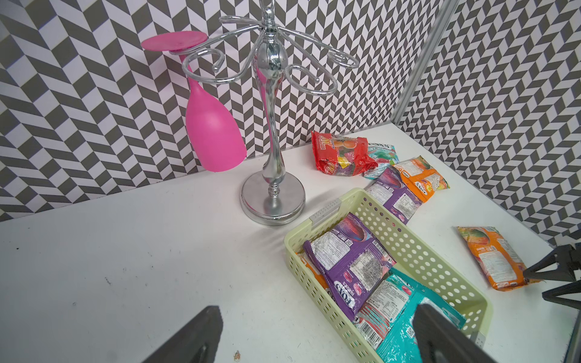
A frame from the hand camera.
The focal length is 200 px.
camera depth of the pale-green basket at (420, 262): 38.1 centimeters.
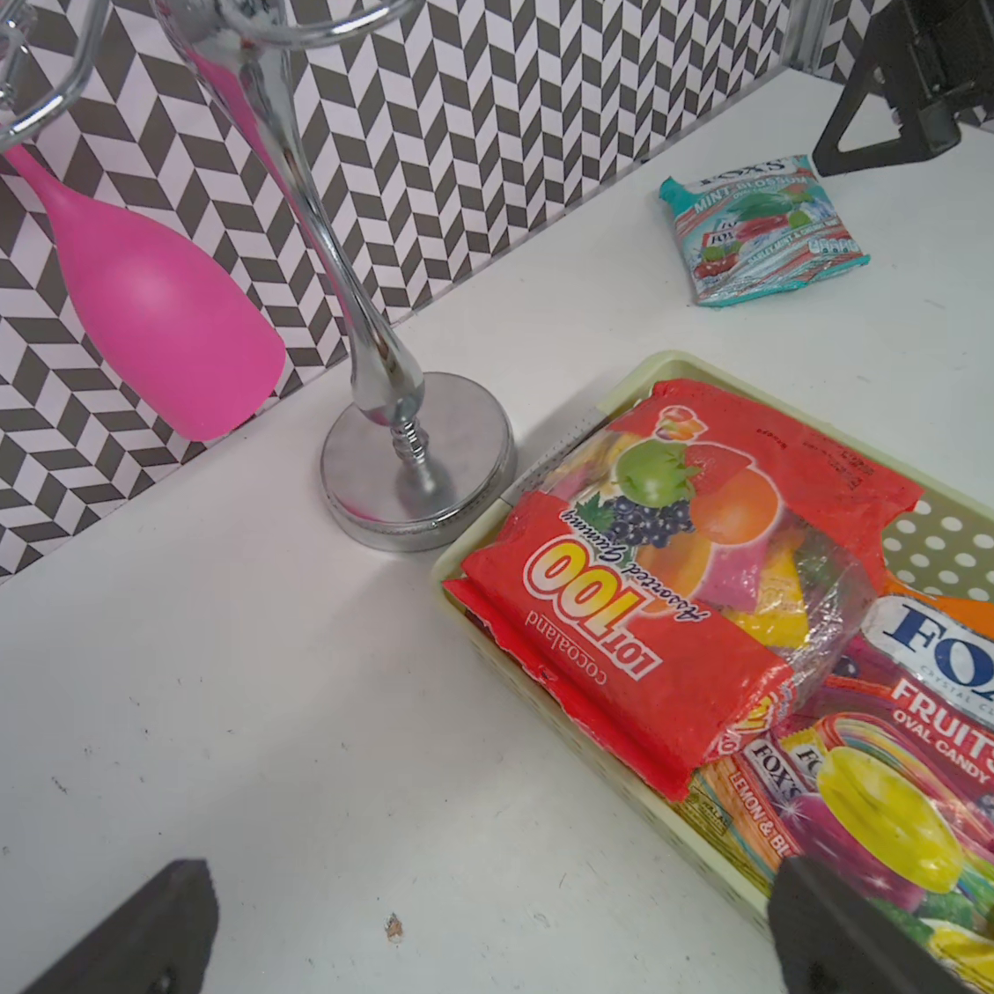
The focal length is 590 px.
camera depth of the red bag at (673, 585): 25.4 centimeters.
